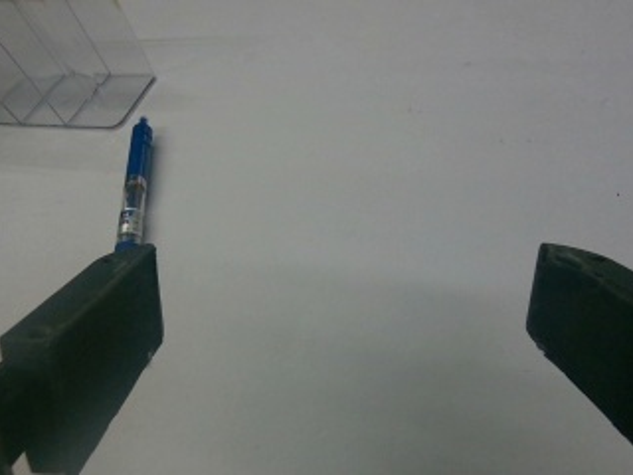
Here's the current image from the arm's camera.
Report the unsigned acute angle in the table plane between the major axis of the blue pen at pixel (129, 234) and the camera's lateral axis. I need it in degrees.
82 deg.
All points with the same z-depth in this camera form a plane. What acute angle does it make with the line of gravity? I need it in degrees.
53 deg.
